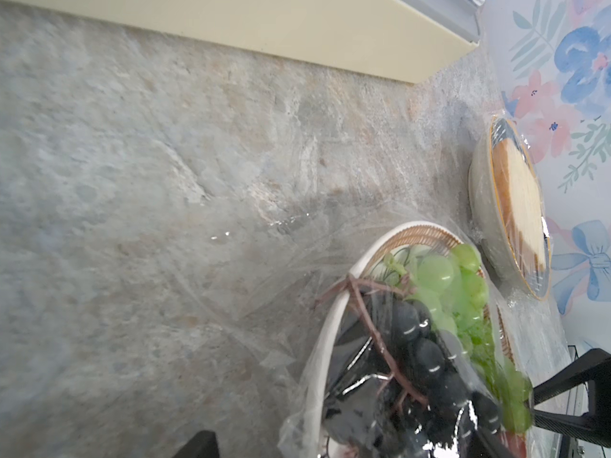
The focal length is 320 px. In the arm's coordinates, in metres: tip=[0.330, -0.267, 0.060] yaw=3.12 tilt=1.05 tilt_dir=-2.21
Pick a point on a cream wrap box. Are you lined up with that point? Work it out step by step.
Cream wrap box: at (242, 18)
Going straight down, the gripper lands at: (262, 424)
Error right in the picture: about -0.037 m
Error up in the picture: about 0.146 m
Picture right, in the arm's axes = (cos(yaw), sin(yaw)) = (cos(3.12), sin(3.12)) = (-1.000, 0.022)
Picture up, in the arm's axes = (-sin(yaw), cos(yaw)) = (-0.022, -1.000)
Move = error right * picture right + error up * picture up = -0.037 * (-1.000, 0.022) + 0.146 * (-0.022, -1.000) = (0.034, -0.147) m
Target = tip + move = (0.330, -0.267) + (0.034, -0.147) = (0.364, -0.414) m
Distance to move = sqrt(0.034^2 + (-0.147)^2) = 0.151 m
Lined up (within 0.02 m)? 0.151 >= 0.02, so no
